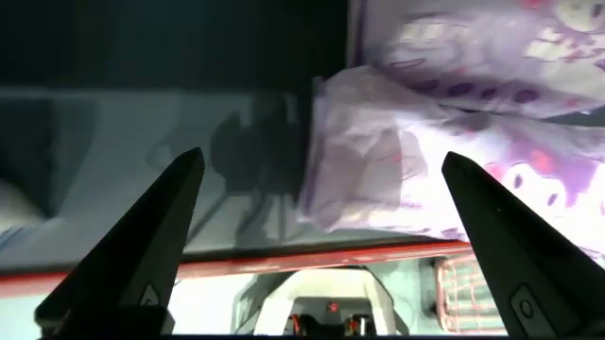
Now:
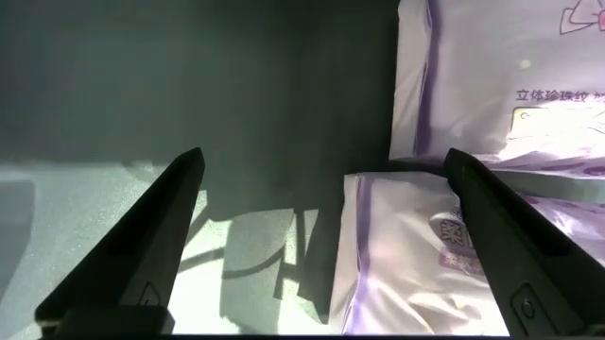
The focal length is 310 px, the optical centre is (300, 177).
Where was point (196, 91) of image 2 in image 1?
[209, 42]
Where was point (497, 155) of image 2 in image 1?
[396, 58]
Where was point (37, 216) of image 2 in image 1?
[100, 122]
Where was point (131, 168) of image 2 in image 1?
[164, 93]
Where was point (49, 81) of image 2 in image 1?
[112, 33]
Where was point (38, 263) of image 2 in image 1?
[99, 155]
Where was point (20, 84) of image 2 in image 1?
[93, 34]
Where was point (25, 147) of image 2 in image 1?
[94, 76]
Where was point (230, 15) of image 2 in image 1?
out of view
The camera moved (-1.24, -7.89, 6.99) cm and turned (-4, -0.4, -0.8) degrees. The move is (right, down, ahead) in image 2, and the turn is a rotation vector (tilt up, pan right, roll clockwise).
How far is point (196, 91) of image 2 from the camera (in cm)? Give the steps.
In image 1: (209, 42)
Lens distortion: small
With the camera's turn undone = (209, 42) rotated by (4, 0.4, 0.8) degrees = (210, 14)
Parallax in y = 14 - 91 = -77 px
Pixels from centre = 14 - 177 = -163 px
Depth = (focal length · move down - pixels from centre · move ahead) / parallax = (310 · (-7.89) - (-163) · 6.99) / (-77) = (-2445.9 - (-1139.37)) / (-77) = -1306.53 / (-77) = 17.0 cm
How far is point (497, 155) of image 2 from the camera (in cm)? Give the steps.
In image 1: (396, 58)
Lens distortion: small
With the camera's turn undone = (396, 58) rotated by (4, 0.4, 0.8) degrees = (403, 34)
Parallax in y = 34 - 155 = -121 px
Pixels from centre = 34 - 177 = -143 px
Depth = (focal length · move down - pixels from centre · move ahead) / parallax = (310 · (-7.89) - (-143) · 6.99) / (-121) = (-2445.9 - (-999.57)) / (-121) = -1446.33 / (-121) = 12.0 cm
